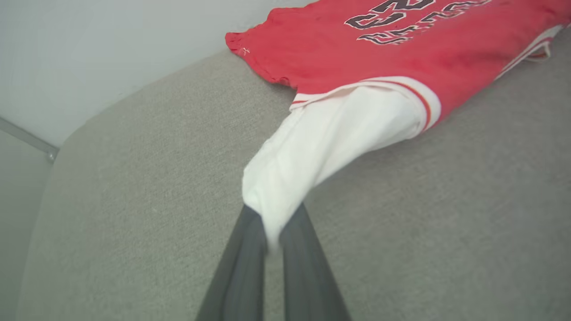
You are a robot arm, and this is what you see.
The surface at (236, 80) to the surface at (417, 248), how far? 28.7 cm
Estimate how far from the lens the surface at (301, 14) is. 34.0 cm
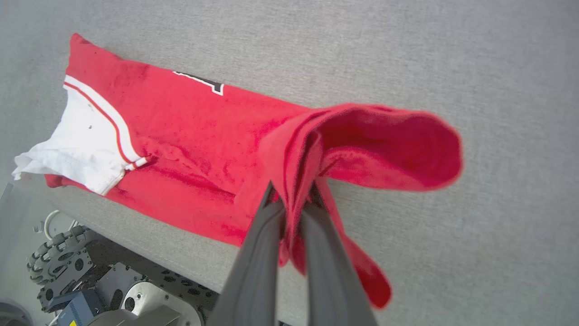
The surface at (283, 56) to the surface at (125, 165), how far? 18.8 cm
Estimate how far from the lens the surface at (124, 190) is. 22.0 cm
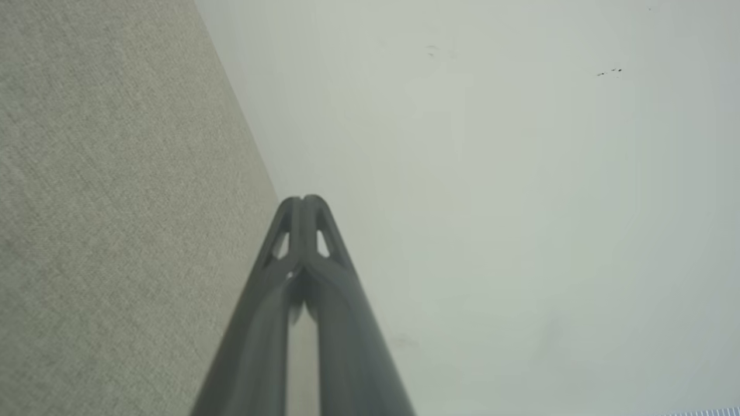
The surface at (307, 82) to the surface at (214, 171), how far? 35.1 cm
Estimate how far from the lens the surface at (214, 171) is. 28.9 cm
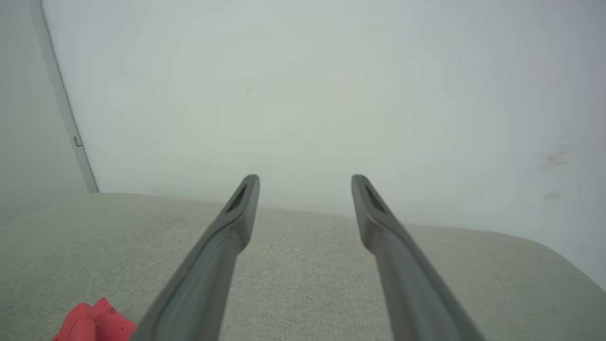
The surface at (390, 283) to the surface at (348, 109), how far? 54.0 cm
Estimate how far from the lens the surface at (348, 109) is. 57.1 cm
